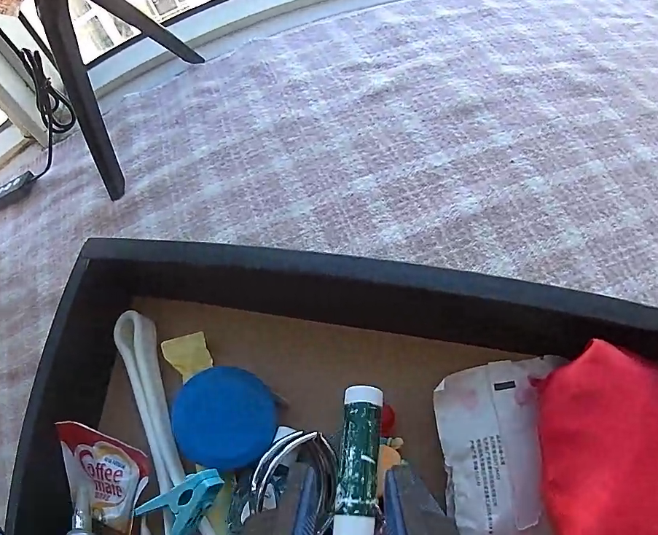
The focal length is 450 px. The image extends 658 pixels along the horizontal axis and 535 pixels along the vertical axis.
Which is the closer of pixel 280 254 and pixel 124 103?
pixel 280 254

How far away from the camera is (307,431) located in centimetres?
18.5

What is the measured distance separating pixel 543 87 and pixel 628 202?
0.103m

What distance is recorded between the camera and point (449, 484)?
6.17 inches

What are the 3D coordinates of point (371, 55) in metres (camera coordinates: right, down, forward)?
(0.029, -0.158, 0.304)

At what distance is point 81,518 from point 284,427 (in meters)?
0.115

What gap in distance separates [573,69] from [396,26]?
13.7 cm

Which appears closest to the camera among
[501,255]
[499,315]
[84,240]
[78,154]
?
[499,315]

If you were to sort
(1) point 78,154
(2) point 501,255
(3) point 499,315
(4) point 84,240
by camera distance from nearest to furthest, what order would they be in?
(3) point 499,315
(2) point 501,255
(4) point 84,240
(1) point 78,154

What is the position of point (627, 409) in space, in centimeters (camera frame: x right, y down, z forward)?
(10.2, 4.4, 12.3)

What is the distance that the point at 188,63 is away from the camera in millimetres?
343

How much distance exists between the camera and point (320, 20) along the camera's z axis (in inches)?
13.36

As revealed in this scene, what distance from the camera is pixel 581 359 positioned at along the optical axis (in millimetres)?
140

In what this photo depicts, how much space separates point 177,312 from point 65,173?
187 mm

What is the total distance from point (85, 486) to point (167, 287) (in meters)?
0.110

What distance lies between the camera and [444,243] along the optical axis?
0.220 meters

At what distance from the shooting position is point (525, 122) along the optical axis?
25.2cm

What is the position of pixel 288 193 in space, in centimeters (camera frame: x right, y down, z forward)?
(-2.3, -4.2, 25.2)

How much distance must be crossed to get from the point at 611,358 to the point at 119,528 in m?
0.223

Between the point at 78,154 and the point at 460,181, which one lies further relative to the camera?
the point at 78,154

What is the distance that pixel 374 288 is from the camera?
170 mm

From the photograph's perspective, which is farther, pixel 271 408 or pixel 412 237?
pixel 412 237

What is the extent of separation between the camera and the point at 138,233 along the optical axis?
0.861 ft
